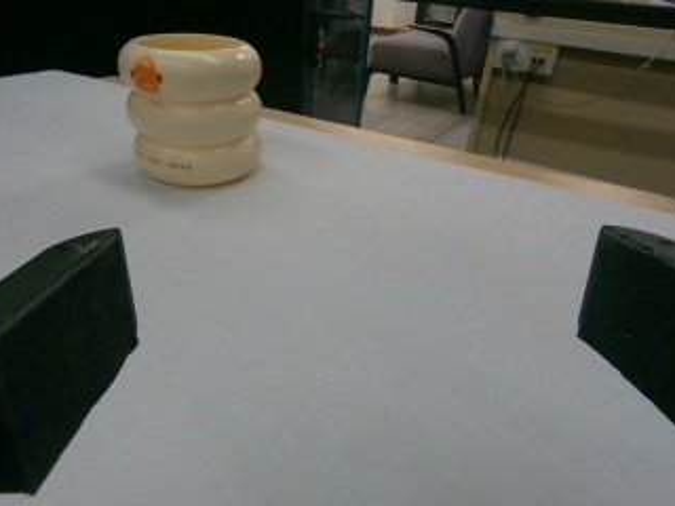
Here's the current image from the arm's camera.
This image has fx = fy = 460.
(1) What's the cup near (193, 106)'s width (cm)?
Solution: Approximately 9.8 centimetres
